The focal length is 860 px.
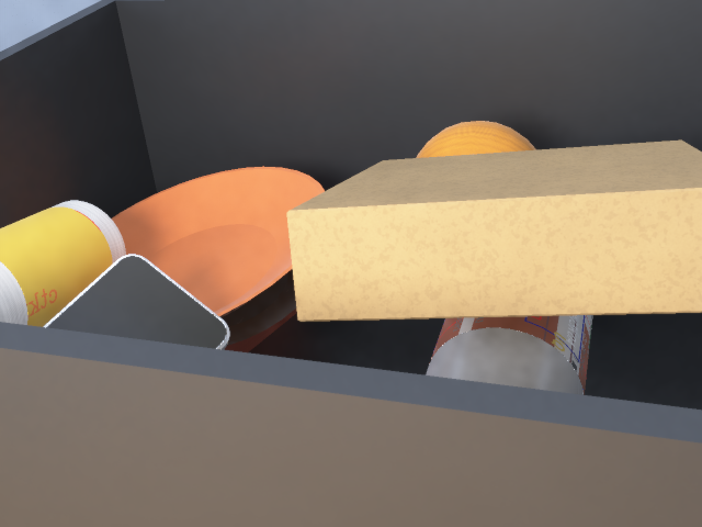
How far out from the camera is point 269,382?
231 millimetres

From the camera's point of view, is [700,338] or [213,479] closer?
[213,479]

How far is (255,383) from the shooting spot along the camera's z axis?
23.2 cm

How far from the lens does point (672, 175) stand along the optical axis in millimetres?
319

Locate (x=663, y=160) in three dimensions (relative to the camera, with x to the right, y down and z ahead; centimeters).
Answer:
(13.3, -4.4, 36.6)

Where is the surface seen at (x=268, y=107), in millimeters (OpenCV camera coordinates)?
(-61, -115, 631)

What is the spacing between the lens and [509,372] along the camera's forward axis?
0.43 metres

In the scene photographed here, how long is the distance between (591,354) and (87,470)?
0.39 meters

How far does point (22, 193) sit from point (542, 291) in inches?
14.55

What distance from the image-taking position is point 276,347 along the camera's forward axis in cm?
61.1

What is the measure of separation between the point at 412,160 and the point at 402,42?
5.57 inches

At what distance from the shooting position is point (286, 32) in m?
0.60

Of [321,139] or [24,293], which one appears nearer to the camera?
[24,293]

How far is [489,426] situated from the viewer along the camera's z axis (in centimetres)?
21.6

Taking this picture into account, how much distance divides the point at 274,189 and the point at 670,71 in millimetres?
264

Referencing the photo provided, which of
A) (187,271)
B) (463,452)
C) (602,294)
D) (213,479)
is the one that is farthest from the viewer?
(187,271)

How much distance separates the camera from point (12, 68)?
52.4 cm
